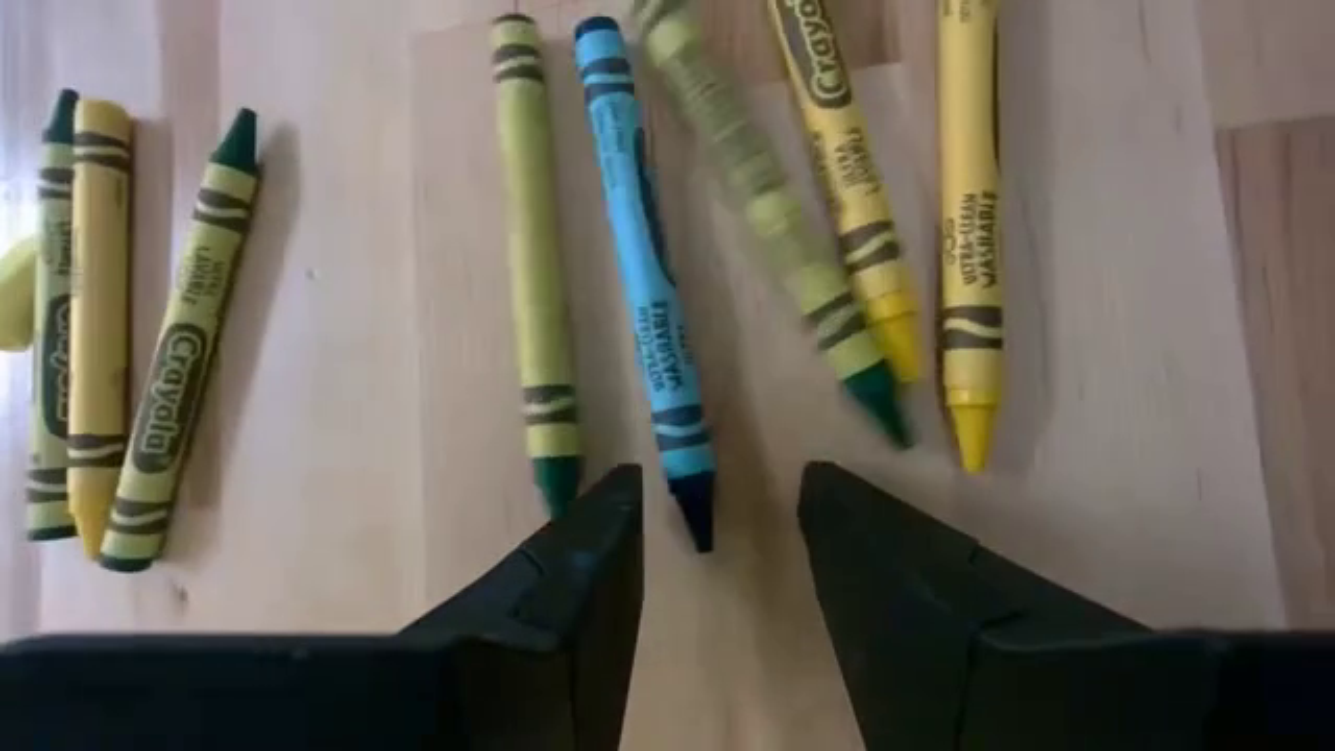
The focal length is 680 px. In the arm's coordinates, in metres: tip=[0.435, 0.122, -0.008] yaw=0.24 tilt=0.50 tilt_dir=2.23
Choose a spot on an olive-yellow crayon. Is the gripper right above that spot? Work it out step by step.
Olive-yellow crayon: pixel (224, 201)
Spot straight below the gripper: (734, 499)
Error right in the picture ≈ -0.089 m
Error up in the picture ≈ 0.053 m
Picture right, in the arm's axes = (cos(yaw), sin(yaw)) = (cos(0.24), sin(0.24)) = (0.971, 0.238)
Picture up, in the arm's axes = (-sin(yaw), cos(yaw)) = (-0.238, 0.971)
Move = error right · picture right + error up · picture up = -0.089 · (0.971, 0.238) + 0.053 · (-0.238, 0.971) = (-0.099, 0.030) m
Goal = tip + move = (0.435, 0.122) + (-0.099, 0.030) = (0.336, 0.152) m
Distance to move = √((-0.099)² + 0.030²) = 0.103 m
Lined up (within 0.02 m)? 0.103 ≥ 0.02, so no
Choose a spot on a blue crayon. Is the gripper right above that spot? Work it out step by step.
Blue crayon: pixel (599, 44)
Spot straight below the gripper: (734, 499)
Error right in the picture ≈ -0.018 m
Error up in the picture ≈ 0.071 m
Picture right, in the arm's axes = (cos(yaw), sin(yaw)) = (cos(0.24), sin(0.24)) = (0.971, 0.238)
Picture up, in the arm's axes = (-sin(yaw), cos(yaw)) = (-0.238, 0.971)
Move = error right · picture right + error up · picture up = -0.018 · (0.971, 0.238) + 0.071 · (-0.238, 0.971) = (-0.034, 0.065) m
Goal = tip + move = (0.435, 0.122) + (-0.034, 0.065) = (0.401, 0.187) m
Distance to move = √((-0.034)² + 0.065²) = 0.073 m
Lined up (within 0.02 m)? 0.073 ≥ 0.02, so no
